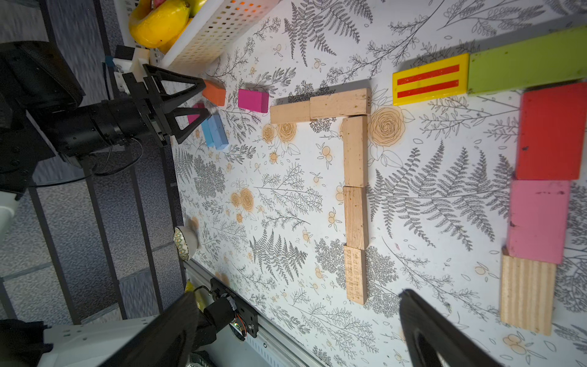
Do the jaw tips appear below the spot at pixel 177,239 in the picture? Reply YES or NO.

YES

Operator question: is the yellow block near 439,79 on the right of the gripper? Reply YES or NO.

YES

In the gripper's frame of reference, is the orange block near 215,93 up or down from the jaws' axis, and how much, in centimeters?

up by 5.8 cm

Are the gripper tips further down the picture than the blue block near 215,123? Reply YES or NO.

YES

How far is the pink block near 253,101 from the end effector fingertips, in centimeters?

30.3 cm

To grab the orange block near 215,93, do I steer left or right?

left

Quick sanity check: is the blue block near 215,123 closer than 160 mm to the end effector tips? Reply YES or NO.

NO

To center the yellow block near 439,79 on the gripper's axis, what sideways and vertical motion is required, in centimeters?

right by 12.3 cm, then up by 8.5 cm

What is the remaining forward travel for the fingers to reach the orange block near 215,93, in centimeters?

36.4 cm

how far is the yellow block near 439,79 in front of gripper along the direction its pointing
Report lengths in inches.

5.4 in

